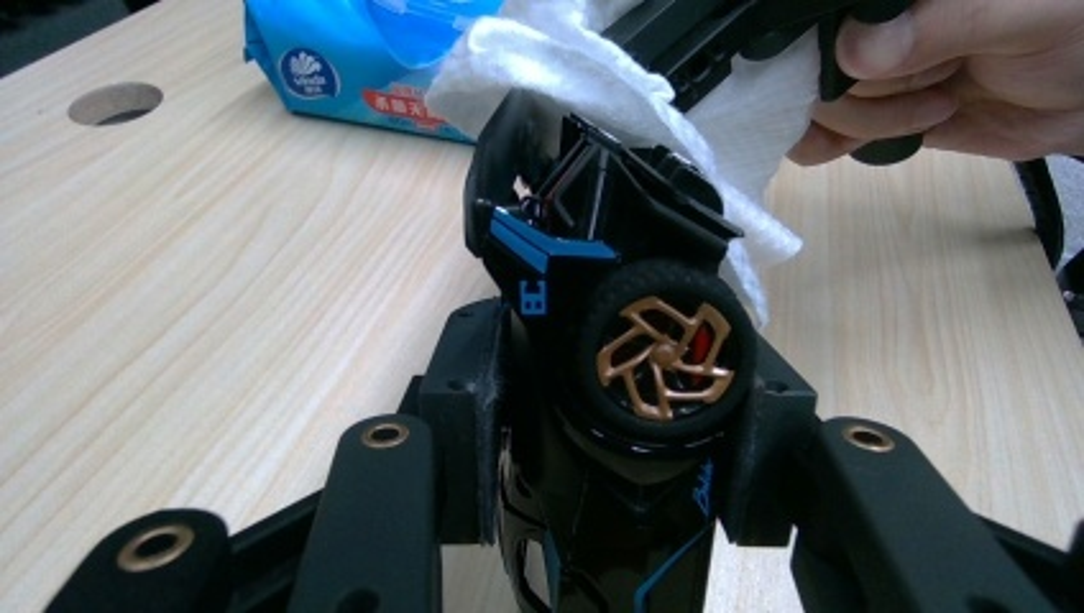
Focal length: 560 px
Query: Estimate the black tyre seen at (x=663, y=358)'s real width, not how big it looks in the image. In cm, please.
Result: 2.5 cm.
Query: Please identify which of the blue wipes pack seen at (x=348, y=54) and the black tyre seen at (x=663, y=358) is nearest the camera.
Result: The black tyre.
